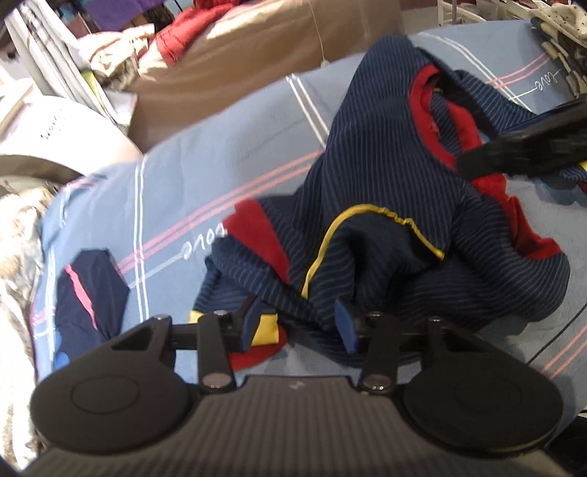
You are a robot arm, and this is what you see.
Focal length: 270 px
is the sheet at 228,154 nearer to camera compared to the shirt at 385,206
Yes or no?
no
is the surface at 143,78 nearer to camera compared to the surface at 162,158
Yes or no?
no
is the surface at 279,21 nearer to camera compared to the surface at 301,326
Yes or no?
no
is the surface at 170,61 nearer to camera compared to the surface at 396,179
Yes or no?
no
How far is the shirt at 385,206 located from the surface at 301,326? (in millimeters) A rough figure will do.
135
